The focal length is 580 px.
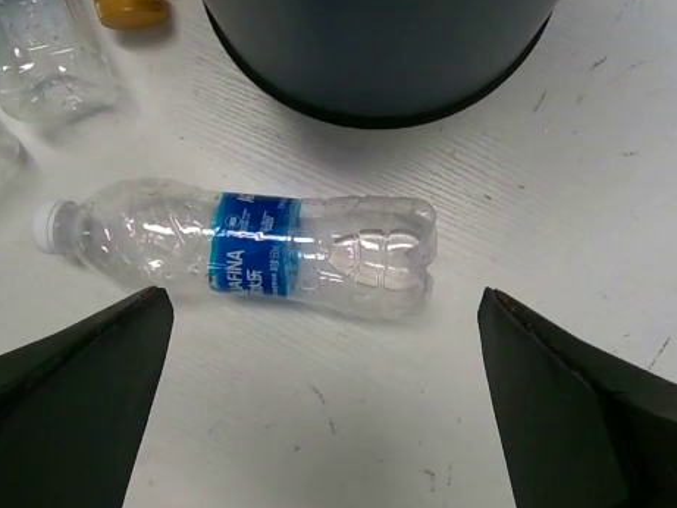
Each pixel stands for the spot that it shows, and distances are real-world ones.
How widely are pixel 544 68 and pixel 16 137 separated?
340 mm

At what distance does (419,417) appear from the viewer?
1.166 ft

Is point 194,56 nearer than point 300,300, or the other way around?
point 300,300

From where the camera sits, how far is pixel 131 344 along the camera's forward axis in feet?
0.41

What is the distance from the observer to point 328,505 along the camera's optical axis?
0.36m

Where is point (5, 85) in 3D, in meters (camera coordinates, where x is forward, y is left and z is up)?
(0.339, 0.198, 0.100)

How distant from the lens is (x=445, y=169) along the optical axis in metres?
0.36

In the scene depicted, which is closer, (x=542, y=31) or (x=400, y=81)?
(x=400, y=81)

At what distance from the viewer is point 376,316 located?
13.76 inches

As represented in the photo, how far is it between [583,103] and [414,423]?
0.737 ft

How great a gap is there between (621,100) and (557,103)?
1.58 inches

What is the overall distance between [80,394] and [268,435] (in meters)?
0.27

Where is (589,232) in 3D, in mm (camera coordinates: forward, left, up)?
(351, -155, 13)

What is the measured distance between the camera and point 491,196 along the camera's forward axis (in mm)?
354

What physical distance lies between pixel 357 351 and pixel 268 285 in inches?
3.19

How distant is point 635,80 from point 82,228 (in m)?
0.34

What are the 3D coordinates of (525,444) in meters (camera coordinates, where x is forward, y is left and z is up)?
(0.115, -0.037, -0.038)

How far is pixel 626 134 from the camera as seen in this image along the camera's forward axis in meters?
0.35

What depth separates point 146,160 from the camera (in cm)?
36.6

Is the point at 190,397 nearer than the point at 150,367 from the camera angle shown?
No

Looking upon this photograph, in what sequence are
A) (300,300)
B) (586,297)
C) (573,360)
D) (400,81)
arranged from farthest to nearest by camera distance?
(586,297)
(300,300)
(400,81)
(573,360)

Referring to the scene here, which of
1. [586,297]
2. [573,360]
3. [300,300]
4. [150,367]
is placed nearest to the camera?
[573,360]

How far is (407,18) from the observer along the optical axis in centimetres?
21.7
